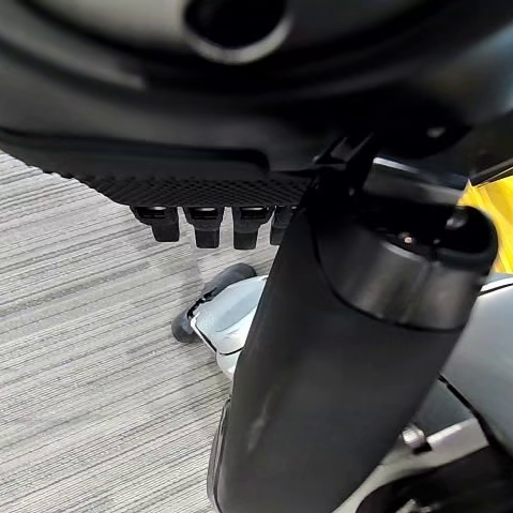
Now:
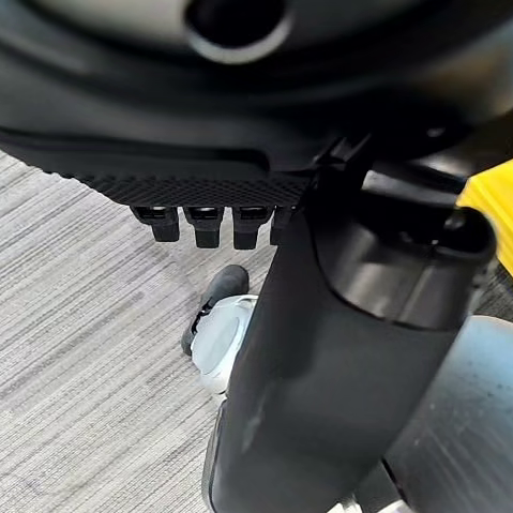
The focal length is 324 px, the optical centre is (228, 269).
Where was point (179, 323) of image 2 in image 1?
[175, 305]
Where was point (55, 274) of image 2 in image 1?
[68, 218]
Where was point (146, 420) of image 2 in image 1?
[114, 389]
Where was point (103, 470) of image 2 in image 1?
[56, 427]
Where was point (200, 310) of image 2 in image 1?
[200, 299]
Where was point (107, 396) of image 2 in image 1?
[83, 354]
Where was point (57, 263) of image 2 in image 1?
[74, 208]
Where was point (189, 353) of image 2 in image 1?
[176, 336]
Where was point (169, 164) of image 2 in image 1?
on the gripper
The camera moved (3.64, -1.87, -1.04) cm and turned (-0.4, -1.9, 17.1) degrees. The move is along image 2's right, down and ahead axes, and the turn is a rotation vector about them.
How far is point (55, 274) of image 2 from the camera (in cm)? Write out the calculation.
Match in image 1: (68, 218)
Lens distortion: small
Corrected for the turn = (68, 218) rotated by (0.4, 1.9, -17.1) degrees = (73, 264)
Parallax in x = 73 - 55 = 18 px
Pixels from centre = 73 - 228 = -155 px
Depth = (focal length * move right - pixels from centre * move ahead) / parallax = (324 * 3.64 - (-155) * (-1.04)) / 18 = (1179.36 - 161.2) / 18 = 1018.16 / 18 = 56.6 cm
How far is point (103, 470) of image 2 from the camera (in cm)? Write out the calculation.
Match in image 1: (56, 427)
Lens distortion: small
Corrected for the turn = (56, 427) rotated by (0.4, 1.9, -17.1) degrees = (122, 463)
Parallax in x = 122 - 103 = 19 px
Pixels from centre = 122 - 228 = -106 px
Depth = (focal length * move right - pixels from centre * move ahead) / parallax = (324 * 3.64 - (-106) * (-1.04)) / 19 = (1179.36 - 110.24) / 19 = 1069.12 / 19 = 56.3 cm
